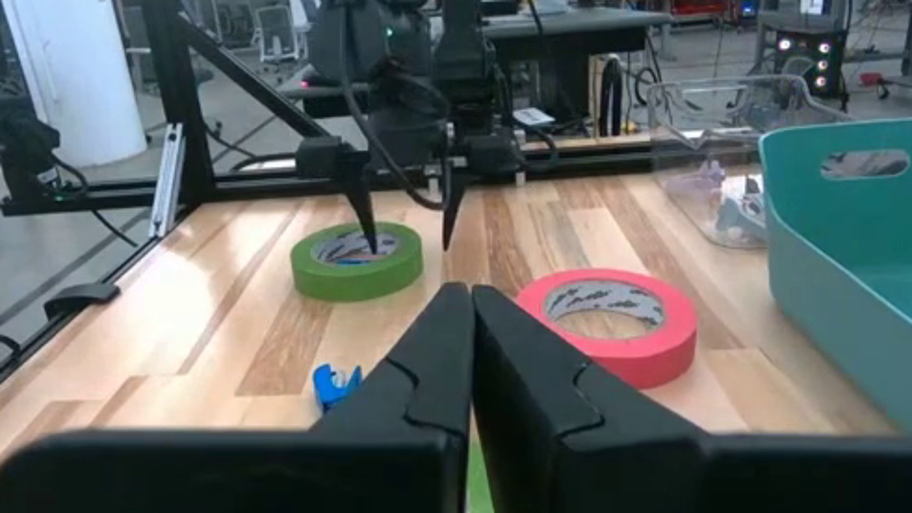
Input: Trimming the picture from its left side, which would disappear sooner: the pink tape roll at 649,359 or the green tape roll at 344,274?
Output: the green tape roll
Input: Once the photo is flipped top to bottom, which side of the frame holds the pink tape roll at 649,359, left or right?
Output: right
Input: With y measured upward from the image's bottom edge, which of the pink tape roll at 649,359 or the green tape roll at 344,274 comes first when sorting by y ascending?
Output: the pink tape roll
